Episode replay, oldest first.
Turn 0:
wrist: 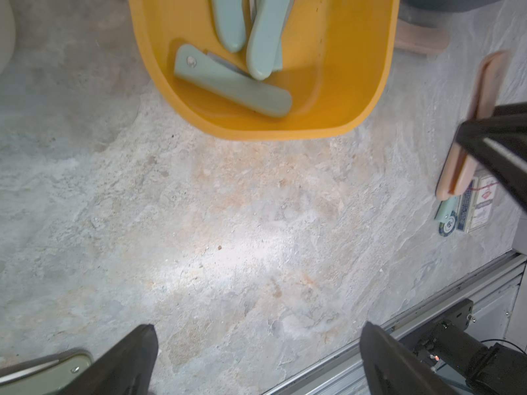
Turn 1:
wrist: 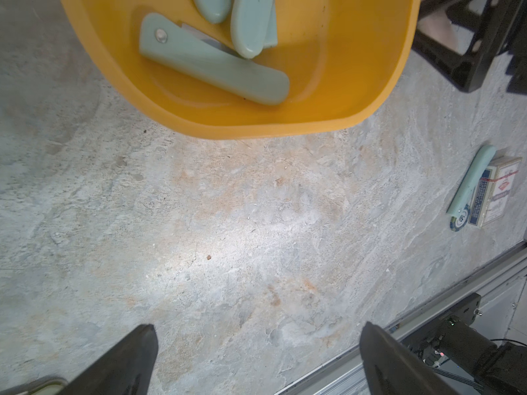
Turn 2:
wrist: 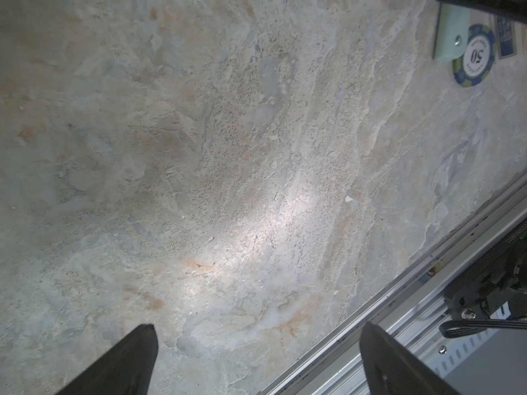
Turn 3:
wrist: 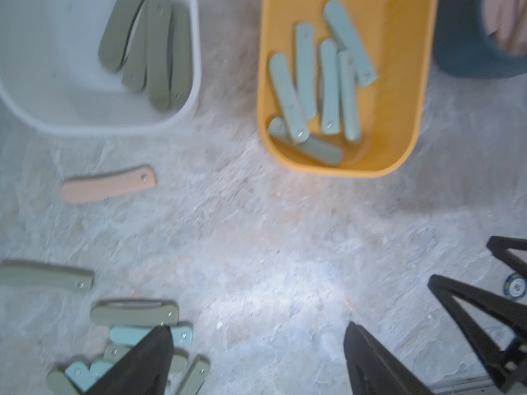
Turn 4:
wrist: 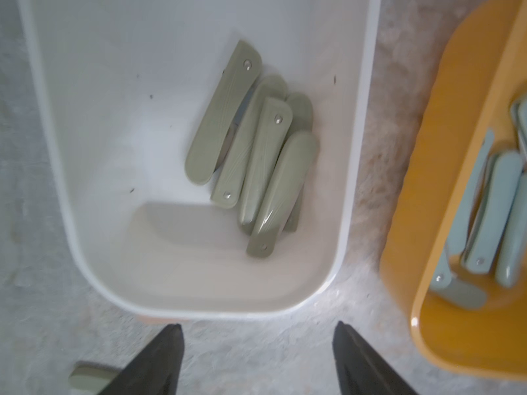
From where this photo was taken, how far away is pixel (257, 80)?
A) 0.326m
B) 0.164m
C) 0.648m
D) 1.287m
B) 0.164m
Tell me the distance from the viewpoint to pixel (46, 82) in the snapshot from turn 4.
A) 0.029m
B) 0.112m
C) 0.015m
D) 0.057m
B) 0.112m
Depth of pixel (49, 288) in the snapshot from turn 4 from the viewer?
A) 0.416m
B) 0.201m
B) 0.201m
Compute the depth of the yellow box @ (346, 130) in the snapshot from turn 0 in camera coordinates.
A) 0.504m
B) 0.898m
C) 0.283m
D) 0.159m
D) 0.159m
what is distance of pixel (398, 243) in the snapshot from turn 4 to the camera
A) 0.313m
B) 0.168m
B) 0.168m
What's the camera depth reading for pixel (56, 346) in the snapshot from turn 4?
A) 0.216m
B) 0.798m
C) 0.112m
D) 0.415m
A) 0.216m
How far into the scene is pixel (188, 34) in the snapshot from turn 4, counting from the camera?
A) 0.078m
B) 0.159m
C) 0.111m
B) 0.159m
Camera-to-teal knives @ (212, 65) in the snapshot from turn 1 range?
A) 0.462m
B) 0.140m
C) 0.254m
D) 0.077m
B) 0.140m
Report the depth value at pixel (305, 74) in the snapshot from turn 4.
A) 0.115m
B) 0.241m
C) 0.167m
C) 0.167m
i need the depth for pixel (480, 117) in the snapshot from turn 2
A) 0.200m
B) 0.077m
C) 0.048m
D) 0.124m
A) 0.200m
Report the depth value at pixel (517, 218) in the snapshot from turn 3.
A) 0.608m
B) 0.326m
B) 0.326m
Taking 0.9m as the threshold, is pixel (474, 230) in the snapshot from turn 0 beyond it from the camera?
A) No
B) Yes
A) No
